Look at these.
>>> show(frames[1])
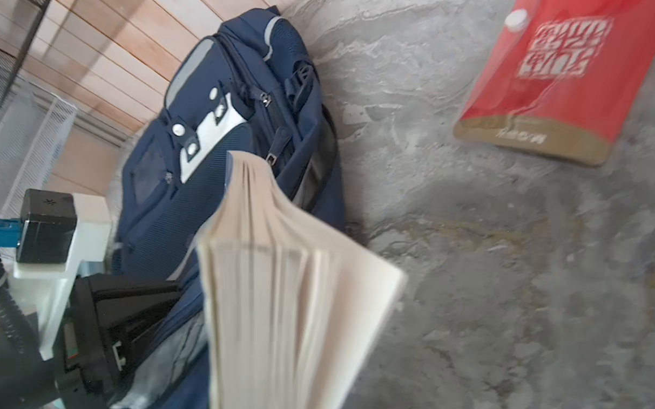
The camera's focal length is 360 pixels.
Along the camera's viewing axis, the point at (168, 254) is 37.1 centimetres out.
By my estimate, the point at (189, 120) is 42.9 centimetres from the camera.
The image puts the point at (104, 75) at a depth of 67.1 centimetres.
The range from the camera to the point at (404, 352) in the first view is 24.4 centimetres.
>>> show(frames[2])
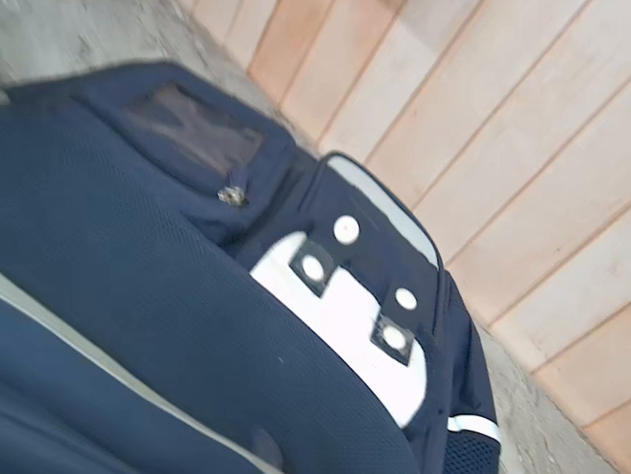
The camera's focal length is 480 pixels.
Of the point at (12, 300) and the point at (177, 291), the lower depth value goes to the point at (12, 300).
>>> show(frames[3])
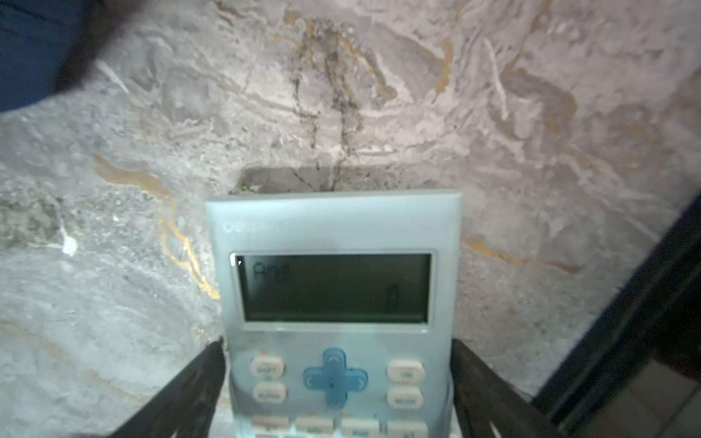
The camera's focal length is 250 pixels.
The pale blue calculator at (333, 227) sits 7.0 centimetres from the camera.
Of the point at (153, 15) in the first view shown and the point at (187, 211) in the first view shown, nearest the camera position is the point at (187, 211) in the first view shown.
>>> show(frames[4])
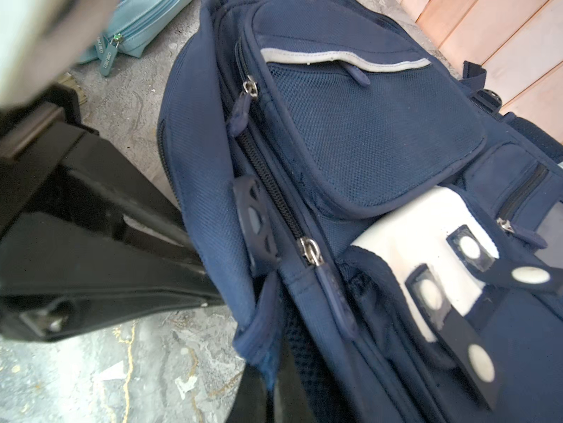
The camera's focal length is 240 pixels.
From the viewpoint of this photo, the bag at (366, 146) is 15.1 centimetres away.
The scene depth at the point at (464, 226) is 16.6 centimetres.
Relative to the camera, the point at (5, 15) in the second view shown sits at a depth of 45.1 centimetres.
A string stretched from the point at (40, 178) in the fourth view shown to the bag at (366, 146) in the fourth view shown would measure 15.4 centimetres.
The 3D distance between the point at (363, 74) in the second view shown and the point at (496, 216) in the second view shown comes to 21.0 centimetres.
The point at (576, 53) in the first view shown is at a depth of 23.6 centimetres.
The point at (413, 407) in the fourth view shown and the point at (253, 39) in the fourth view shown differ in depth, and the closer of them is the point at (413, 407) in the fourth view shown.
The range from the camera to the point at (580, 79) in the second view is 46.3 centimetres.
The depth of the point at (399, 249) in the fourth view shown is 13.2 centimetres.
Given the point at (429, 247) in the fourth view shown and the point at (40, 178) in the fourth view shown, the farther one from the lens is the point at (429, 247) in the fourth view shown.
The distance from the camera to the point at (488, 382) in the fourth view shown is 11.9 centimetres.
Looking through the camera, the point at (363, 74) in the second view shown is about 57.0 centimetres away.
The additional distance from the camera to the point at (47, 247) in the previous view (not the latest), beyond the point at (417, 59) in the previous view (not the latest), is 2.5 centimetres.
